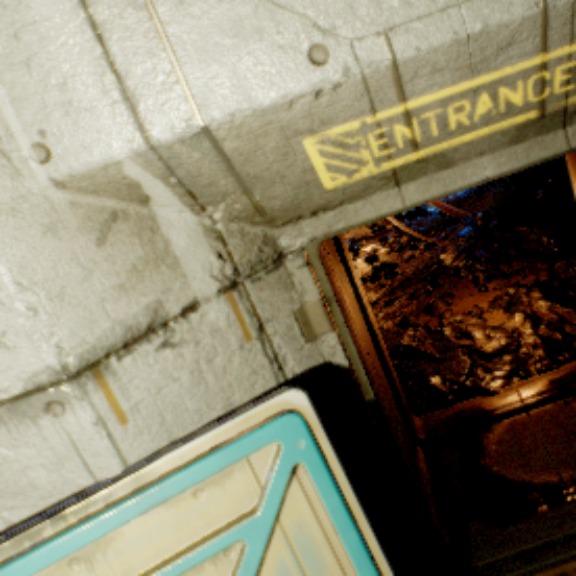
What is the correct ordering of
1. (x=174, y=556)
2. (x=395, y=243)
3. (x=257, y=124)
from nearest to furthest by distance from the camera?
(x=257, y=124), (x=174, y=556), (x=395, y=243)

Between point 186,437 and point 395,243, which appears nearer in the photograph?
point 186,437

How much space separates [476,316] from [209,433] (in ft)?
15.2

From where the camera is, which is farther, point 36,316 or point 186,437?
point 186,437

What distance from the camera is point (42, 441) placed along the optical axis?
299 cm

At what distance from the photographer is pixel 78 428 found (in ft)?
9.72

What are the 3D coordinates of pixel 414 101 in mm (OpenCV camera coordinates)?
(530, -776, 2682)

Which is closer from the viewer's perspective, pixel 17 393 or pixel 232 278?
pixel 17 393

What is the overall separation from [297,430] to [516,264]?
222 inches

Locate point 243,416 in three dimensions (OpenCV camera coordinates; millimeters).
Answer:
(-165, 535, 2920)

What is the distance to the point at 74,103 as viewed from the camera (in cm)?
262

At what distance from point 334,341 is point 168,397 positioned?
880mm

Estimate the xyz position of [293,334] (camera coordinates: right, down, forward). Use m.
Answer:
(0.05, 0.23, 3.40)

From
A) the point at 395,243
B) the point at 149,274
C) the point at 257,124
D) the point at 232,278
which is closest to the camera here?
the point at 257,124

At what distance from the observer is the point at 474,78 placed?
2.62 m

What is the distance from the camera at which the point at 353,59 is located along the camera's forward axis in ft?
8.14

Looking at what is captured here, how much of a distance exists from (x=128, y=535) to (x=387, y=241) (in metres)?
8.04

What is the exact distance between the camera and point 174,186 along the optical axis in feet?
9.47

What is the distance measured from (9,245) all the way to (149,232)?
52cm

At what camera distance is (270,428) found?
9.28ft

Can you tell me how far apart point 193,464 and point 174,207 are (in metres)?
1.07

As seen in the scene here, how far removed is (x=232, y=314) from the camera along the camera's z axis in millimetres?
3225

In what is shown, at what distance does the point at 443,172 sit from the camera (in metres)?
3.14
